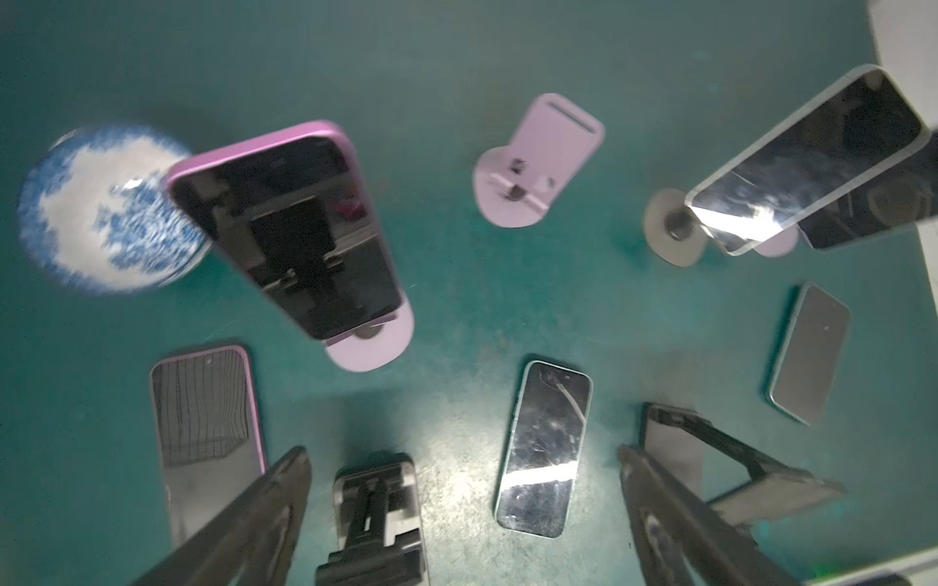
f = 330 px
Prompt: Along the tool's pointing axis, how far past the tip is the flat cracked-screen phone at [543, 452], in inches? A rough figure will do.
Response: 6 in ahead.

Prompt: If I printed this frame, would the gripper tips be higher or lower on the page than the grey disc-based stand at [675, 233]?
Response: The gripper tips are lower in the frame.

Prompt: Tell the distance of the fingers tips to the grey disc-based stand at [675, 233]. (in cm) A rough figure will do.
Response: 38 cm away.

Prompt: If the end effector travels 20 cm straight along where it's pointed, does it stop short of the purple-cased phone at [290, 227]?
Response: no

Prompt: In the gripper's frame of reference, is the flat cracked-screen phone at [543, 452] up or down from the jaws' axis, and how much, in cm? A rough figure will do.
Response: It's 19 cm down.

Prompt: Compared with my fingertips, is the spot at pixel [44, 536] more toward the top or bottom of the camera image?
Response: The spot at pixel [44, 536] is nearer the bottom of the camera image than the fingertips.

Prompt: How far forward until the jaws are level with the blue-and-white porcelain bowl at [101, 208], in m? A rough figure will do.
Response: 0.19 m along the approach axis.

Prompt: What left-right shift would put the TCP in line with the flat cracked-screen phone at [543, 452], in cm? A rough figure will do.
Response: Something like 8 cm to the right.

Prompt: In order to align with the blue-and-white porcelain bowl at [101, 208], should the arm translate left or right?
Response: My answer: left.

